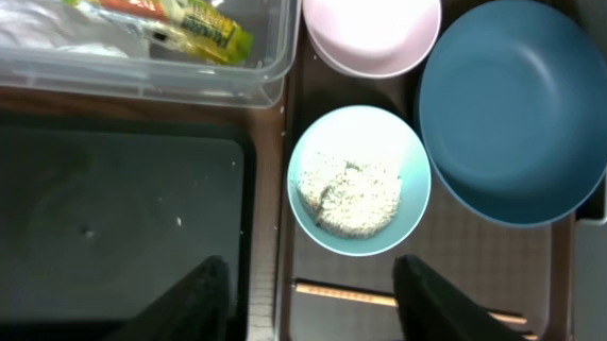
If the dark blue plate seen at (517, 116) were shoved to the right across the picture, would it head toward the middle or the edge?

the edge

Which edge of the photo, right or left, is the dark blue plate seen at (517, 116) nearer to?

right

